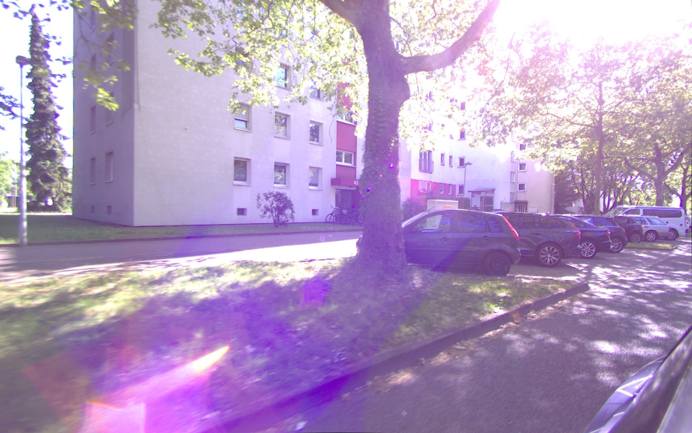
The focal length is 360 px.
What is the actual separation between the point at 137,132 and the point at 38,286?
11.4 meters

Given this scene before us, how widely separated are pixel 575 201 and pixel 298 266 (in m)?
58.3

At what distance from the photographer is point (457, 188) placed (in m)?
36.7

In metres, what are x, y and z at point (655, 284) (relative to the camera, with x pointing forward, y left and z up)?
(7.73, -6.77, -1.50)

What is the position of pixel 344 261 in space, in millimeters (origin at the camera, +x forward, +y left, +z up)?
(6956, -50, -916)

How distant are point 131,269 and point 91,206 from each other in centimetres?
1715

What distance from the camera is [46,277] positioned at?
5844mm

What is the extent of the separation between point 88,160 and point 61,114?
30.9 feet

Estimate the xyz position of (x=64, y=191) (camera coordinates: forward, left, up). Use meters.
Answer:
(26.70, 20.67, 1.48)

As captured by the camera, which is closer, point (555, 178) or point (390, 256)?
point (390, 256)

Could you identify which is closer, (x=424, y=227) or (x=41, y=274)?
(x=41, y=274)

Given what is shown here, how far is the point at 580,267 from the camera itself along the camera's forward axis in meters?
9.60

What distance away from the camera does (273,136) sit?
2006cm

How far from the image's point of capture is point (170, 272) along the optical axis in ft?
20.9

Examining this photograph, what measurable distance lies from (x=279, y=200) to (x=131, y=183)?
623cm

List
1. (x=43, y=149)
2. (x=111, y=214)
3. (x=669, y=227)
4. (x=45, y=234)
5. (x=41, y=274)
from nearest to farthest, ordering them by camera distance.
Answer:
(x=41, y=274), (x=45, y=234), (x=111, y=214), (x=669, y=227), (x=43, y=149)

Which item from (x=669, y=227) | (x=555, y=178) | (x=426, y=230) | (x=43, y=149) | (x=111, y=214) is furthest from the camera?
(x=555, y=178)

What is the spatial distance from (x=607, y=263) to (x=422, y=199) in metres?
17.6

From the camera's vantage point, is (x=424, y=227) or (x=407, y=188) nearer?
(x=424, y=227)

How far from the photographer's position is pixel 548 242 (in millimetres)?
9961

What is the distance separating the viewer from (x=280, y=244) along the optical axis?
11406 millimetres

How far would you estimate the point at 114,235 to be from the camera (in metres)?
11.1

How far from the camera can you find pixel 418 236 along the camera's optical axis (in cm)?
818
